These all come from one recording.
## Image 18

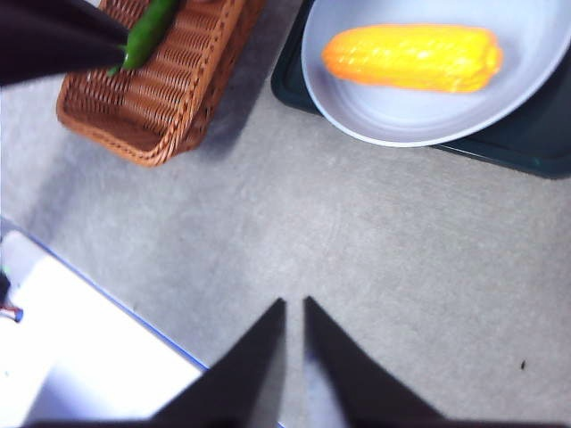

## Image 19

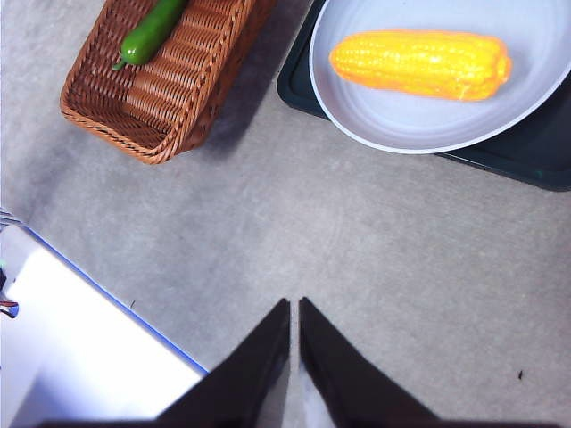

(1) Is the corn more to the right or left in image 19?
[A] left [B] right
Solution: B
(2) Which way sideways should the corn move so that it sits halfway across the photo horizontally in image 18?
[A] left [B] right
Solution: A
